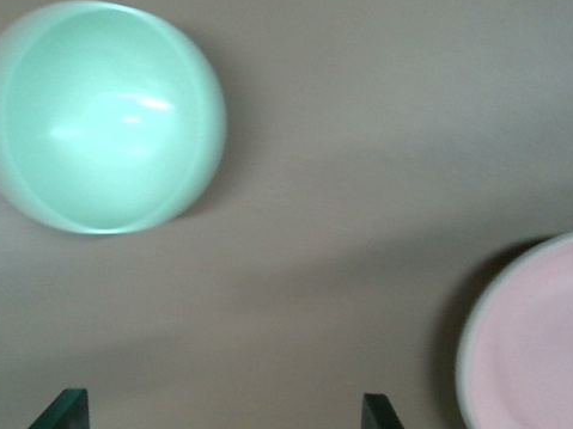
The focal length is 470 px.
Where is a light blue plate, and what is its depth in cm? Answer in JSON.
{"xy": [98, 106], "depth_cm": 31.3}
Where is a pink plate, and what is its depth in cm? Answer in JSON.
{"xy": [544, 368], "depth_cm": 35.0}
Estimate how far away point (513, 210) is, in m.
0.35
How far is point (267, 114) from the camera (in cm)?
32.9
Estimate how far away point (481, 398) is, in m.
0.34
